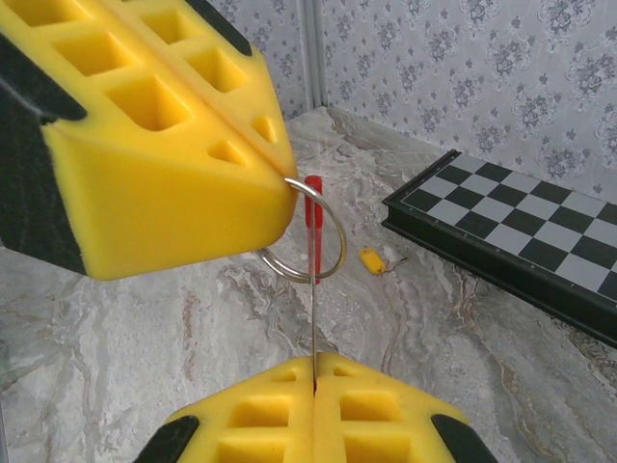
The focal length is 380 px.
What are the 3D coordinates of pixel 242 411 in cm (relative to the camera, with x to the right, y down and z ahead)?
(-1.3, 3.4, 7.1)

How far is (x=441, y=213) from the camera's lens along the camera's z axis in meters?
0.49

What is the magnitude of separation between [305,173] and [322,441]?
62.5cm

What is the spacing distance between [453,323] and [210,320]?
0.28 meters

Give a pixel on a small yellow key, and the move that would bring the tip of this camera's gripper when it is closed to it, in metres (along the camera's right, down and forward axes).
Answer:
[374,258], offset (0.083, 0.000, 0.394)

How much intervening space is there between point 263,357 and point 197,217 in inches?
14.30

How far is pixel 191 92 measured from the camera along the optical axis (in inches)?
2.63

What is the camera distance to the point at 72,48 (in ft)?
0.20

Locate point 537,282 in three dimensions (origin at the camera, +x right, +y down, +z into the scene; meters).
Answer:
(0.245, 0.054, 0.402)

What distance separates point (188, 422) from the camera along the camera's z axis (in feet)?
0.21

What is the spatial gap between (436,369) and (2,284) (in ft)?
1.92

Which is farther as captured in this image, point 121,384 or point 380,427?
point 121,384

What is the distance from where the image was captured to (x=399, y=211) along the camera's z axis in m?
0.50

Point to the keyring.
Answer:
(342, 241)

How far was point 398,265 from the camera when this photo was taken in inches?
18.94

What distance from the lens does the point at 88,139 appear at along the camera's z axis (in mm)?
53

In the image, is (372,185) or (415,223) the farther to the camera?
(372,185)

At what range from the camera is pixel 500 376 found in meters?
0.36

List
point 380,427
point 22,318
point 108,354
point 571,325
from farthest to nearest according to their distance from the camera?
point 22,318 → point 108,354 → point 571,325 → point 380,427
